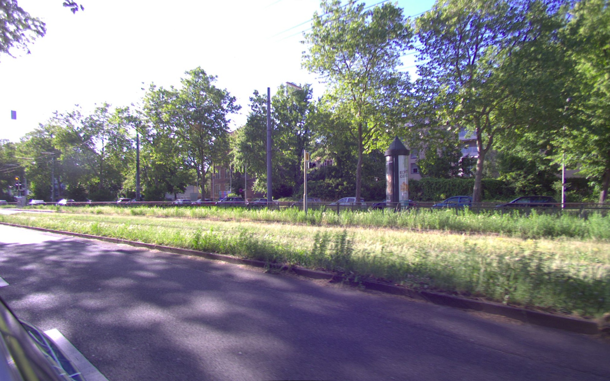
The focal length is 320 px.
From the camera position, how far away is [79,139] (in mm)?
51829

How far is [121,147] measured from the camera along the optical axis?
54.7m

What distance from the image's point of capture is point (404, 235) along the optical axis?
10.0 meters

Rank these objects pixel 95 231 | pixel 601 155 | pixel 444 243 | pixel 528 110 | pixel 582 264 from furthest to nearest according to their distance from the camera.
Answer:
pixel 601 155, pixel 528 110, pixel 95 231, pixel 444 243, pixel 582 264

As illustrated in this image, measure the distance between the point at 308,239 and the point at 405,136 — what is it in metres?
24.3

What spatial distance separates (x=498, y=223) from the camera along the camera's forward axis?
391 inches

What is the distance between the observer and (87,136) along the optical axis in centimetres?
5142

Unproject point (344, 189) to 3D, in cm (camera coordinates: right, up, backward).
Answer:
(592, 5, -4232)

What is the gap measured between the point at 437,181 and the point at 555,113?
18855mm

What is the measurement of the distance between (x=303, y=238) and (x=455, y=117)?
45.1ft

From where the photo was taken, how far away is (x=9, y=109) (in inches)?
623

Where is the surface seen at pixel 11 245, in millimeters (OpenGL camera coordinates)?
(-9093, -1711, -9974)

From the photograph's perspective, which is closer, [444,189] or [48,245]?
[48,245]

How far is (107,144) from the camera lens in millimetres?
57537

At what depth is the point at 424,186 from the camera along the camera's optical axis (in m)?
37.8

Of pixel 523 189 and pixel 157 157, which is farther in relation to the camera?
pixel 157 157

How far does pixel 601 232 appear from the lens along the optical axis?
8.30 metres

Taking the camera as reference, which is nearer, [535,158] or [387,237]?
[387,237]

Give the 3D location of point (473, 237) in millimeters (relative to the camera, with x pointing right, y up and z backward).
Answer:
(5104, -1365, -9348)

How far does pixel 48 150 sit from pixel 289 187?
154 ft

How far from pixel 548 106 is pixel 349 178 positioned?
99.9 ft

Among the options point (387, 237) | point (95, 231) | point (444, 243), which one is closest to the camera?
point (444, 243)

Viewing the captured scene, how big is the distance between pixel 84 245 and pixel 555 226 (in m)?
13.9
